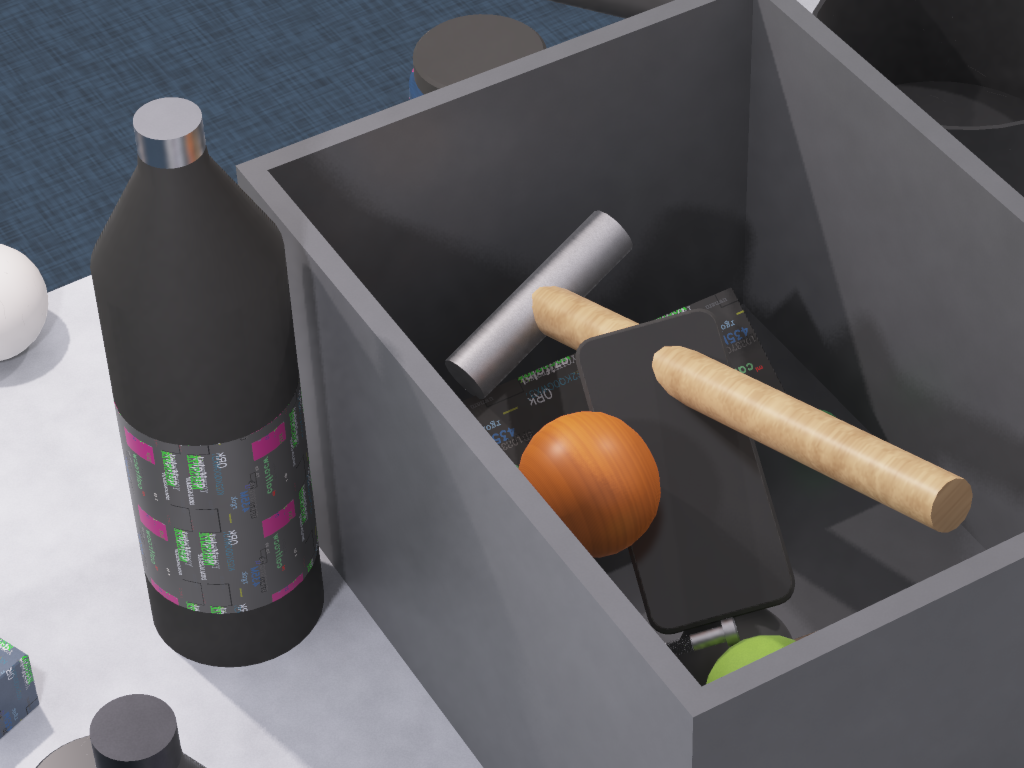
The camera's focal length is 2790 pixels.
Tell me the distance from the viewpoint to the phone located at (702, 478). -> 1.30 m
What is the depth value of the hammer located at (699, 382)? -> 1.29 m
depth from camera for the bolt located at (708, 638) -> 1.26 m
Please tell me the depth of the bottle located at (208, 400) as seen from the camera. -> 1.27 m
